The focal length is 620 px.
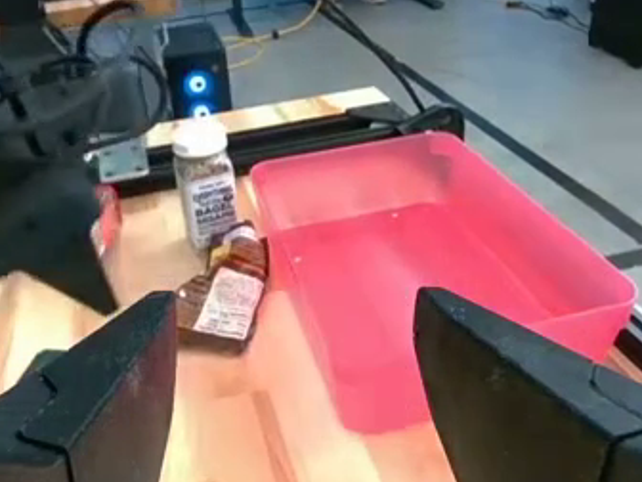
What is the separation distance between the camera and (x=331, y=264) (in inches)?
21.56

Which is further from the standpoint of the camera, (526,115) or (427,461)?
(526,115)

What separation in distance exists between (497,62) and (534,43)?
0.397 m

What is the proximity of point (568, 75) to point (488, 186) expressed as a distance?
274.1cm

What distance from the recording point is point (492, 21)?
3.821m

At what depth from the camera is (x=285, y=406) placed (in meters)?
0.412

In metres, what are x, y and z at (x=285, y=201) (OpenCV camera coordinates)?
(-0.034, -0.037, 0.581)

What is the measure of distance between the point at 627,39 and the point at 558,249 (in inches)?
120.30

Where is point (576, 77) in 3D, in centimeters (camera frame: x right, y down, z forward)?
(116.8, -75.8, 298.6)

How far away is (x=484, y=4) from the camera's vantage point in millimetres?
4156

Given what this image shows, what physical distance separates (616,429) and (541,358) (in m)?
0.017

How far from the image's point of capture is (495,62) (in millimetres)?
3214

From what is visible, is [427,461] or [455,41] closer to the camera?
[427,461]

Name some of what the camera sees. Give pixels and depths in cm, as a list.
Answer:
- white bottle [201,180]: 50.9 cm

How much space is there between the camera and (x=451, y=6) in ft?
13.641

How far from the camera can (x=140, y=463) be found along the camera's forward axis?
0.081 metres

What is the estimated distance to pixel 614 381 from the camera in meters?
0.078

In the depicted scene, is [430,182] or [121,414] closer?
[121,414]
